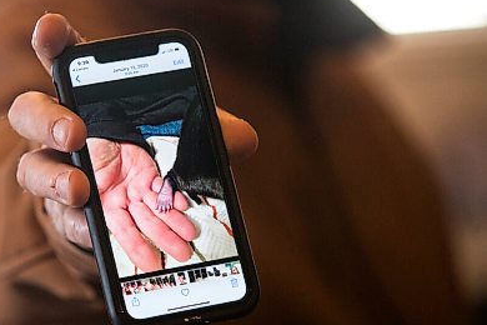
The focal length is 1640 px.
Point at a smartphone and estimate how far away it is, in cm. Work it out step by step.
Location: (156, 183)
Endpoints: (121, 38), (191, 323)
Apparent size = √((191 - 121)² + (323 - 38)²) = 293 px
Real size ≈ 14.6 cm
Distance = focal length · real size / apparent size = 1640 · 14.6 / 293 = 81.7 cm
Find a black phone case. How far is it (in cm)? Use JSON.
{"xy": [95, 201], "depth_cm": 79.7}
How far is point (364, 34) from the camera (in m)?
0.97
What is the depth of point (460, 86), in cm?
98.4
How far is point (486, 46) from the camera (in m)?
0.99
